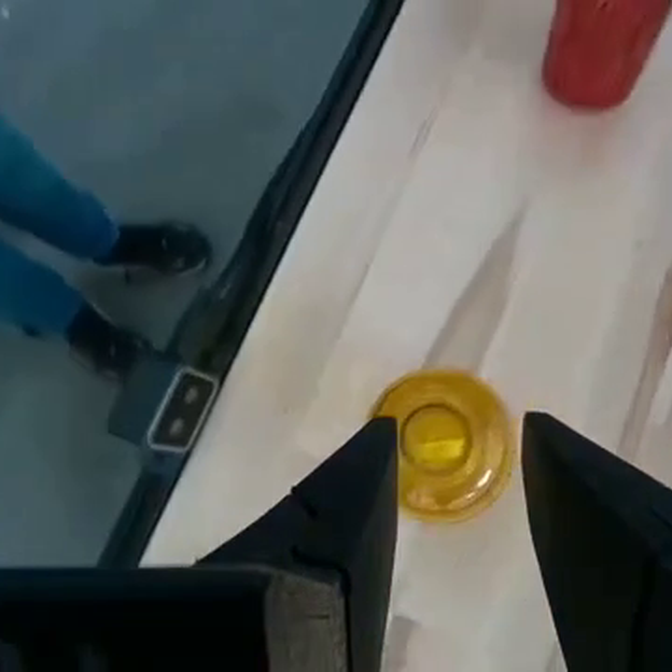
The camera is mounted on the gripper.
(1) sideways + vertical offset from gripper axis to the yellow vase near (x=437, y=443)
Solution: right 0.1 centimeters, then down 5.5 centimeters
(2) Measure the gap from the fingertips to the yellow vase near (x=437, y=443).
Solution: 10.6 centimeters
